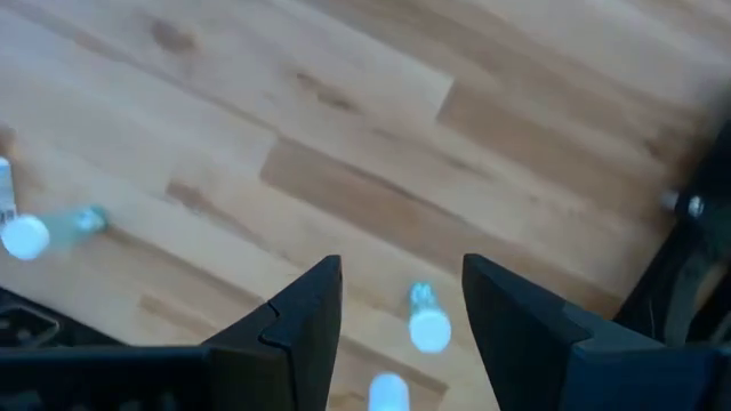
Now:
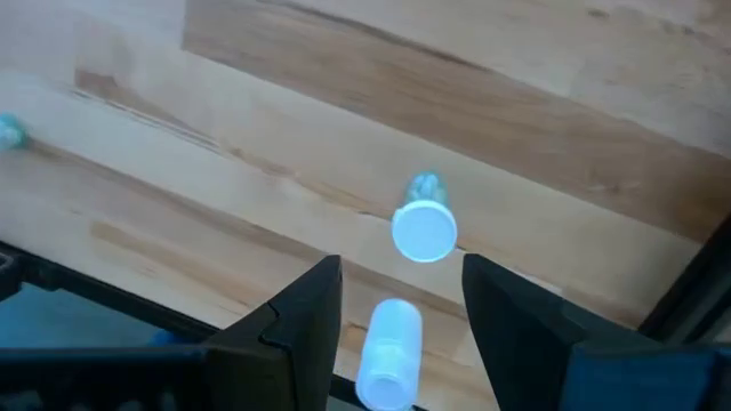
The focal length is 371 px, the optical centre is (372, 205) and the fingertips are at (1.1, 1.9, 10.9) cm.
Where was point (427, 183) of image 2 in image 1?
[424, 291]
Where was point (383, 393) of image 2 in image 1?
out of view
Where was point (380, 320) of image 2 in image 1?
[377, 390]
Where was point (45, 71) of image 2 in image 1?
[142, 179]
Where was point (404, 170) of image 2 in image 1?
[405, 279]
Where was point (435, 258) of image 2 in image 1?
[436, 350]
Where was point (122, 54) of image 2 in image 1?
[208, 175]
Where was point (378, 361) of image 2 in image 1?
out of view
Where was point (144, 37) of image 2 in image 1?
[231, 167]
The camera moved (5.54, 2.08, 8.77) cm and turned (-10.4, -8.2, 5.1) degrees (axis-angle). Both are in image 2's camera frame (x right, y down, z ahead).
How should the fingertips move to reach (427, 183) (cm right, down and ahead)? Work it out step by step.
Same point in image 1: (424, 291)
Lens distortion: small
Without the rotation = (424, 291) rotated by (10.4, 8.2, -5.1) degrees = (482, 216)
Disparity in x = 482 - 427 = 55 px
Pixels from centre = 482 - 372 = 110 px
Depth = (focal length * move right - pixels from centre * move ahead) / disparity = (371 * 5.54 - 110 * 8.77) / 55 = (2055.34 - 964.7) / 55 = 1090.64 / 55 = 19.8 cm
Right of the camera = (x - centre x) * depth / focal length = (427 - 372) * 19.8 / 371 = 2.9 cm
Down from the camera = (y - centre y) * depth / focal length = (183 - 205) * 19.8 / 371 = -1.2 cm
From the fingertips = (right, down, depth) - fingertips = (2.9, -1.2, 19.8) - (1.1, 1.9, 10.9) = (1.8, -3.1, 8.9) cm
Is that point where the fingertips would close? no
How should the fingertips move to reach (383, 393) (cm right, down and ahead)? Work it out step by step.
Same point in image 1: out of view, so can't triangulate
Depth: about 18.6 cm
Right of the camera = (x - centre x) * depth / focal length = (383 - 372) * 18.6 / 371 = 0.6 cm
Down from the camera = (y - centre y) * depth / focal length = (393 - 205) * 18.6 / 371 = 9.4 cm
From the fingertips = (right, down, depth) - fingertips = (0.6, 9.4, 18.6) - (1.1, 1.9, 10.9) = (-0.5, 7.5, 7.7) cm
Is that point where the fingertips would close? no
